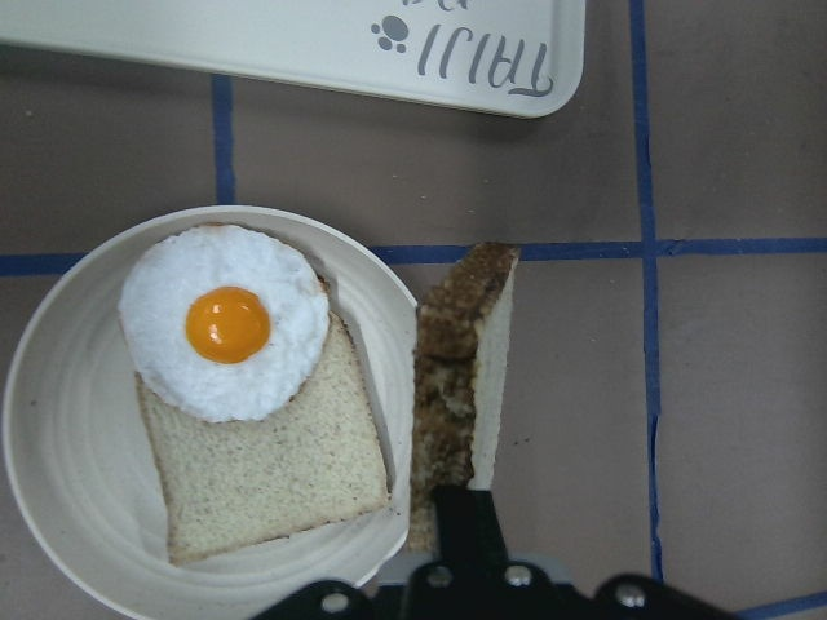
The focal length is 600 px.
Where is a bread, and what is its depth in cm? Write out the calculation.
Pixel: (242, 483)
Edge pixels: (157, 466), (369, 407)
Size in the image = √((369 - 157)² + (466 - 407)²) = 220 px
Real size ≈ 10.0 cm
Depth = focal length × real size / size in the image = 600 × 10.0 / 220 = 27.3 cm
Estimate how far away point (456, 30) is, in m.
0.328
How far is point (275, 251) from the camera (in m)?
0.282
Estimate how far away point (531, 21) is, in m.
0.339
